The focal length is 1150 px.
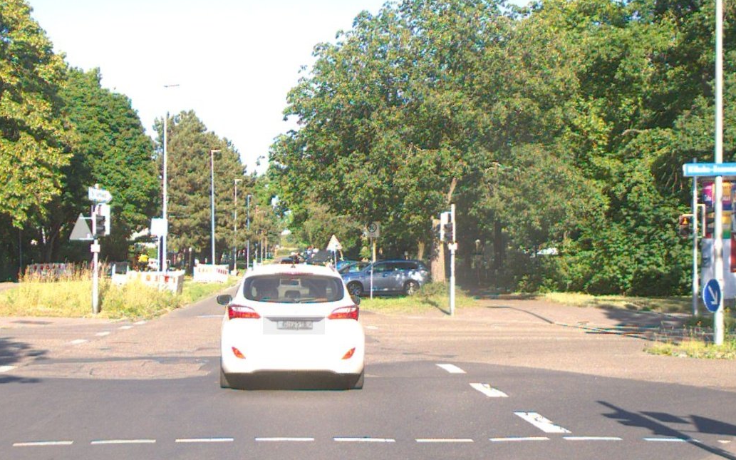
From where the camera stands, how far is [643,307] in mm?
36750

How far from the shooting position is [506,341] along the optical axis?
2307 centimetres

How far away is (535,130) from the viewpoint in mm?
44908

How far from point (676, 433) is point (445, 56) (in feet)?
97.6

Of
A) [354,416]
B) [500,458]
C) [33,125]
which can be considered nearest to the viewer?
[500,458]

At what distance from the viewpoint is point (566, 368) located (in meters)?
17.5

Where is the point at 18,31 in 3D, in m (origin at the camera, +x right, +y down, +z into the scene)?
(-19.94, -10.79, 65.27)

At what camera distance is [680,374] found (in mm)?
16817

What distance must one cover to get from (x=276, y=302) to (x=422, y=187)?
30.0 m

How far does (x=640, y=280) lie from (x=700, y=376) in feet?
96.0

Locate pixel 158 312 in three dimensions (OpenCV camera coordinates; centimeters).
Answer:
(-672, 253, 3671)

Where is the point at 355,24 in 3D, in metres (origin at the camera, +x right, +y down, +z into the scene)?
(-0.47, -7.44, 44.08)

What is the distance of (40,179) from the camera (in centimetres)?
6365

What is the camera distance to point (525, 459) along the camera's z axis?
9.27 metres

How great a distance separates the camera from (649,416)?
1202 cm

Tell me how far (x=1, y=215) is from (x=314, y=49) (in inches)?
1394

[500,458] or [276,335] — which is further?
[276,335]

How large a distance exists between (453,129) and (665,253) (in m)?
10.3

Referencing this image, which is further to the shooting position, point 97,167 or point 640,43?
point 97,167

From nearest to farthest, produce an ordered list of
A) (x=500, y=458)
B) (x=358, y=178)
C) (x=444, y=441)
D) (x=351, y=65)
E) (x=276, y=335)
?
(x=500, y=458) < (x=444, y=441) < (x=276, y=335) < (x=358, y=178) < (x=351, y=65)

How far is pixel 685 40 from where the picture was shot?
45886 millimetres

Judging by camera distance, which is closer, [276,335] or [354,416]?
[354,416]

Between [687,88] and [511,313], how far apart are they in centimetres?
1954
